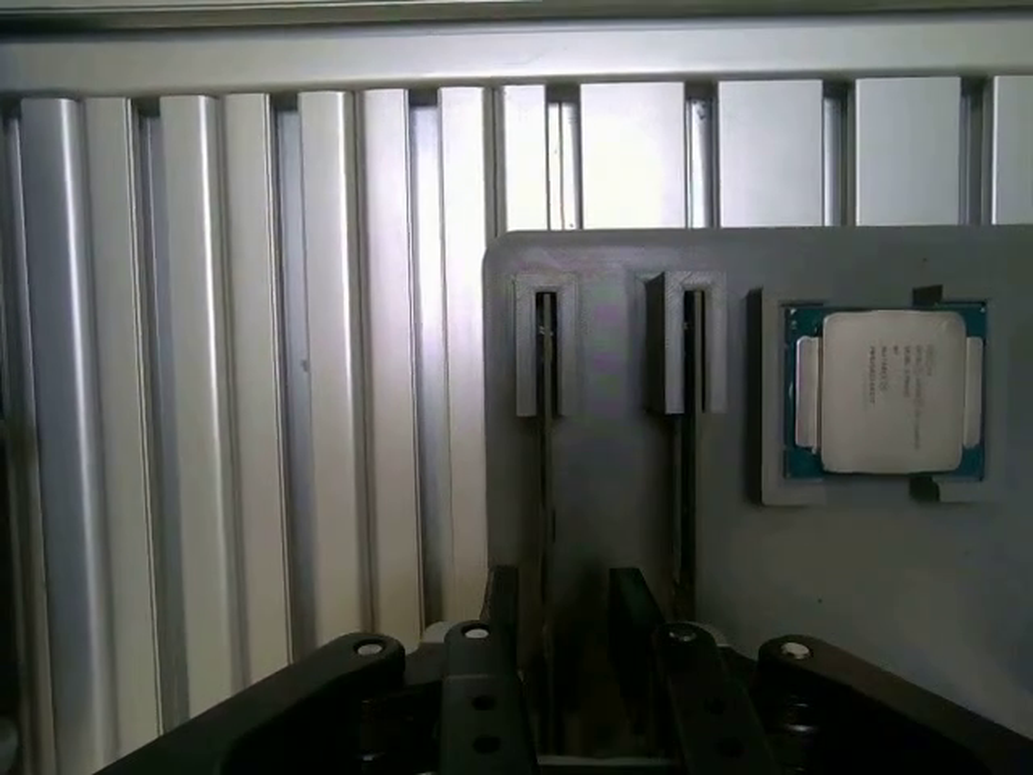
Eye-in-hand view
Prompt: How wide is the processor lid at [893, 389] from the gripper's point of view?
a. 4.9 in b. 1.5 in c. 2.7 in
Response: b

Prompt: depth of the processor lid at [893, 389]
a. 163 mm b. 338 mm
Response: a

